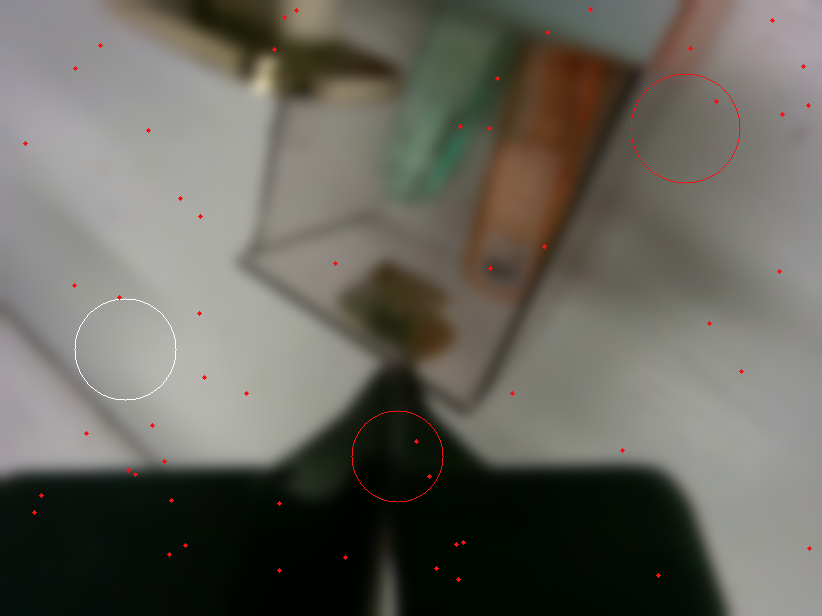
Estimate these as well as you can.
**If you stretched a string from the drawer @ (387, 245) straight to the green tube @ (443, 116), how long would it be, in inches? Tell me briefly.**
Looks like 2.1 inches.

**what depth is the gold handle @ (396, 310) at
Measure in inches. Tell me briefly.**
Roughly 6.0 inches from the viewpoint.

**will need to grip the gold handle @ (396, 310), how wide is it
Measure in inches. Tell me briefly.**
Around 1.4 inches across.

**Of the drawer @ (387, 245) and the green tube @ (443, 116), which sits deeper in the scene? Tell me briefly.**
That would be the drawer.

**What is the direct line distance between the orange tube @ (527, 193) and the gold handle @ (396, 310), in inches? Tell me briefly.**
About 2.0 inches.

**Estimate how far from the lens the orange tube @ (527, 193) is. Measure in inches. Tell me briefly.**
Estimated at 5.8 inches.

